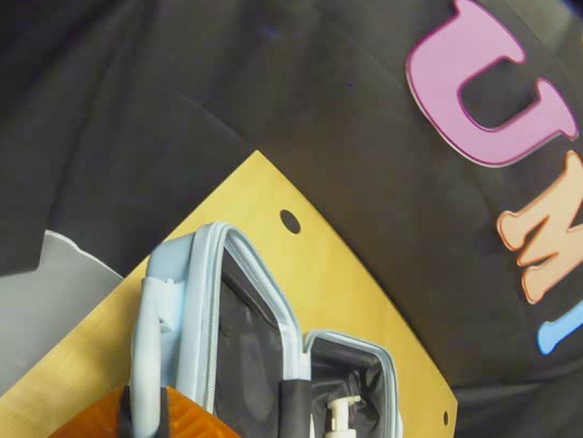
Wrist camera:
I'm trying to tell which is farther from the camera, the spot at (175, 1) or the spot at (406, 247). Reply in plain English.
The spot at (406, 247) is farther.
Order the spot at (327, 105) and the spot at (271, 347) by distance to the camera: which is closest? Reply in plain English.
The spot at (271, 347) is in front.
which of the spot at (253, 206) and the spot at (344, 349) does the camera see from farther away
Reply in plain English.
I'd go with the spot at (253, 206).
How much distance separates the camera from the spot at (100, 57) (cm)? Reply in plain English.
Around 55.7 cm.
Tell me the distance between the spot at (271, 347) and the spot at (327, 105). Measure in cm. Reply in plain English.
Just about 50.6 cm.
